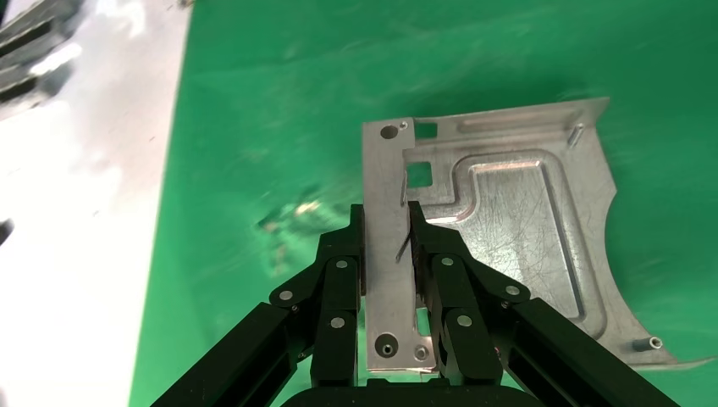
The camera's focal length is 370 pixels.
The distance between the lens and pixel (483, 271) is 4.4 inches.
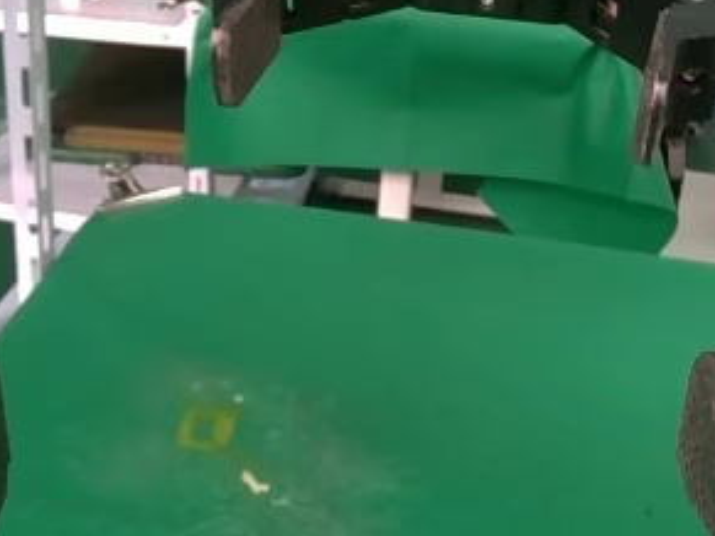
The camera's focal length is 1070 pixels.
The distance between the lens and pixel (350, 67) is 57.0 inches.
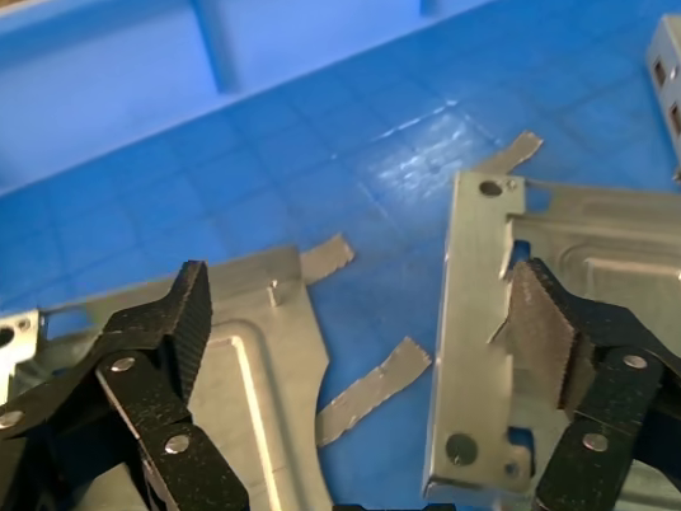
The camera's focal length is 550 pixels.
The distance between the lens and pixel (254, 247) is 8.4 inches.
